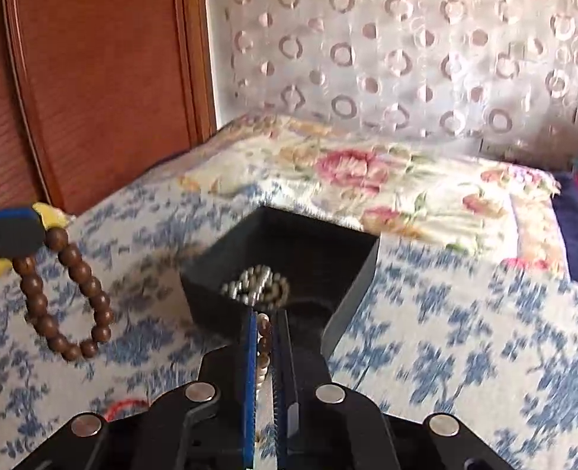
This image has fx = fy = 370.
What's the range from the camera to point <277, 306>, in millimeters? 322
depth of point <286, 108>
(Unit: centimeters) 223.6
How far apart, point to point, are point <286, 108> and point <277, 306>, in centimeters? 210.3
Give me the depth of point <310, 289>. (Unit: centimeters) 34.3
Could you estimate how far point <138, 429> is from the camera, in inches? 2.5
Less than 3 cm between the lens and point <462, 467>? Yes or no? no
